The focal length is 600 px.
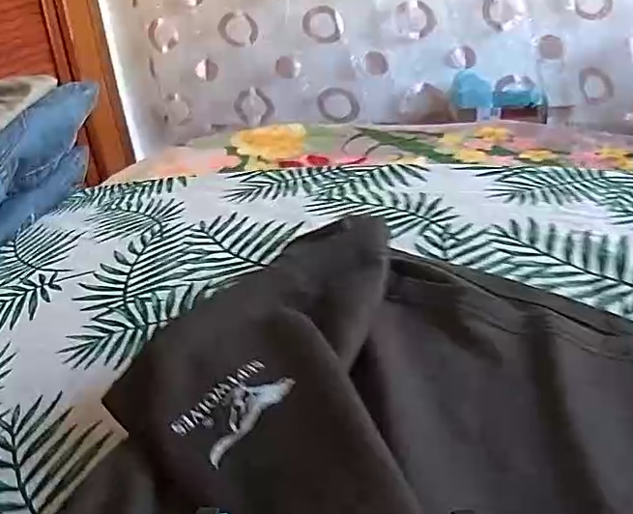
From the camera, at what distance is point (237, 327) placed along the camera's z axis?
23.2 cm

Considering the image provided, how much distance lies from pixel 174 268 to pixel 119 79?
2171 millimetres

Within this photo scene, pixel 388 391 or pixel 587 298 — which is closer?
pixel 388 391

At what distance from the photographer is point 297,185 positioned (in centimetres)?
42.1

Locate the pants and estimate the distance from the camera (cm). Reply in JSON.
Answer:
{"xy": [438, 413], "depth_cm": 19.6}

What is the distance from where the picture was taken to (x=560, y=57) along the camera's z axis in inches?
70.39

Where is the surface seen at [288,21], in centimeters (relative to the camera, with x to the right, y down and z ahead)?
(-10.0, -81.9, 199.6)

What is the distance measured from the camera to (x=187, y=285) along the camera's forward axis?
31.3 centimetres

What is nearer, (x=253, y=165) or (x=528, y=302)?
(x=528, y=302)

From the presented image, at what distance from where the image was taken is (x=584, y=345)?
21.7 centimetres

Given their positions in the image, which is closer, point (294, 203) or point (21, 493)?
point (21, 493)

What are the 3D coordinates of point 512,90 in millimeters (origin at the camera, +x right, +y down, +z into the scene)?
(617, -559, 1855)

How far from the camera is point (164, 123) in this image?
7.557 ft

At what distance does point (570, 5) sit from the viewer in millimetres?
1700

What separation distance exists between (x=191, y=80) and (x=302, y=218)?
1.993 metres

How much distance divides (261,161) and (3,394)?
112.6cm

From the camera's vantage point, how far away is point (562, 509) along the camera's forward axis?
0.154 metres
